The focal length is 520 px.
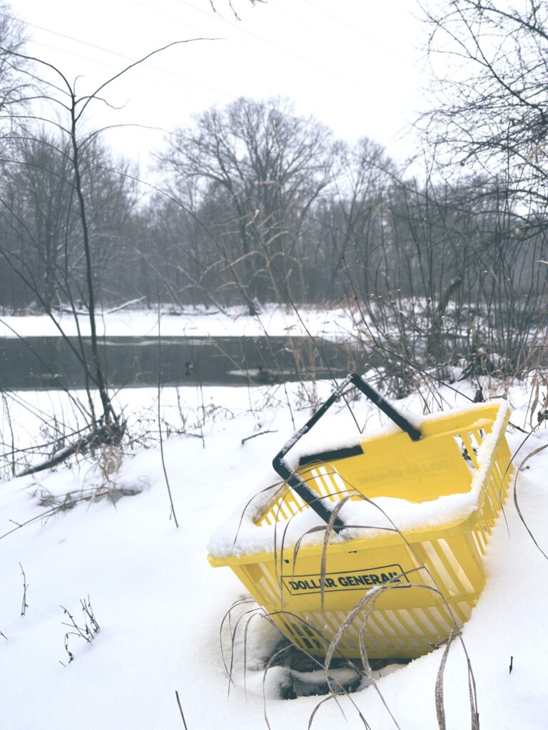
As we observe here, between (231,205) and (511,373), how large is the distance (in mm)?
28114

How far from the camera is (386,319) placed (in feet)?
14.0

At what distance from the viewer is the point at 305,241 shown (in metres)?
30.4

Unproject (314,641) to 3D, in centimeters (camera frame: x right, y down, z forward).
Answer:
(12, 83, 157)

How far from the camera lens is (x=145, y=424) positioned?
16.5 feet

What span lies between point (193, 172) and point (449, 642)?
3137cm

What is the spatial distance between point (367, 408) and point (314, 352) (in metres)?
0.60

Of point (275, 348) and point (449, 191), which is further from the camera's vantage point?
point (275, 348)

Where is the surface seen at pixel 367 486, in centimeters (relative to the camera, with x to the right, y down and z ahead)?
(36, 47, 202)

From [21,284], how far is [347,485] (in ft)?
89.6

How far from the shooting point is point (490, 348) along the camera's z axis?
3.84 metres

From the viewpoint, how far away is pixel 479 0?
6.11 m

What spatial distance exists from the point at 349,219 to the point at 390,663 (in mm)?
2739

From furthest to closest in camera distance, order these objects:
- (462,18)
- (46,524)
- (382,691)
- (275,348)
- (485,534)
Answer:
(275,348)
(462,18)
(46,524)
(485,534)
(382,691)

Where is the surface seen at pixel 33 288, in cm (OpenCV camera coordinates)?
(-151, -48, 328)

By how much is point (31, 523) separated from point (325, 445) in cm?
181

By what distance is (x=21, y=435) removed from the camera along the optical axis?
542 cm

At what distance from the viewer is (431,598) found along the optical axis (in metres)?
1.29

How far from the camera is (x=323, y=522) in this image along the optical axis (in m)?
1.35

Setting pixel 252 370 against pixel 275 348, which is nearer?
pixel 252 370

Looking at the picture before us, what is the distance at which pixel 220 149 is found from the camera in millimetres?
30578

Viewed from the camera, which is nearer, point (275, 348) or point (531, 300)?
point (531, 300)

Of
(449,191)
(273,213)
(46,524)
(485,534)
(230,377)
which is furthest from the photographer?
(230,377)
